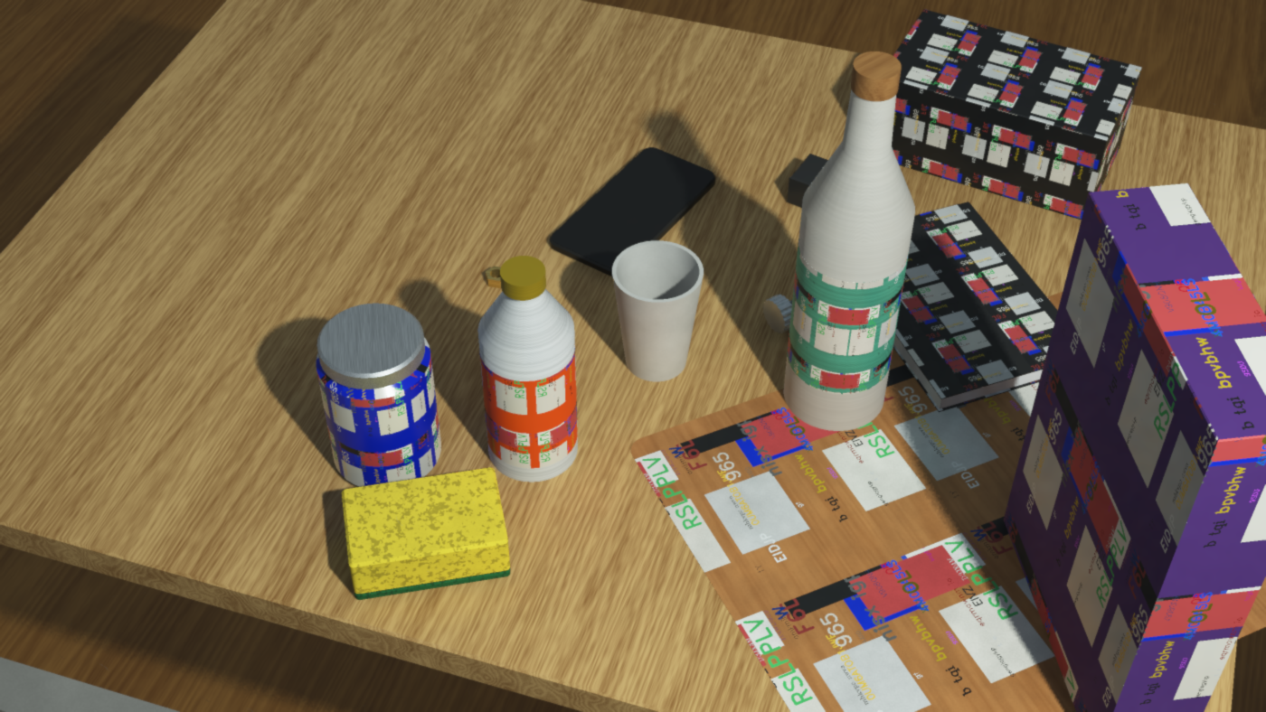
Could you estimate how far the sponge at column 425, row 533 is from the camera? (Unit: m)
1.108 m
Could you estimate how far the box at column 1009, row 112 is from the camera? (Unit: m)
1.357 m
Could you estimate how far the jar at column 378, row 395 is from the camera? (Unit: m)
1.110 m
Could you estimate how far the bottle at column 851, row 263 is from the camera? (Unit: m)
1.107 m
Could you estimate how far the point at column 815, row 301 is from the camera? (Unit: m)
1.146 m
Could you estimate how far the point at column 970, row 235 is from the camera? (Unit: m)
1.357 m
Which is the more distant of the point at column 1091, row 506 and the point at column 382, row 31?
The point at column 382, row 31
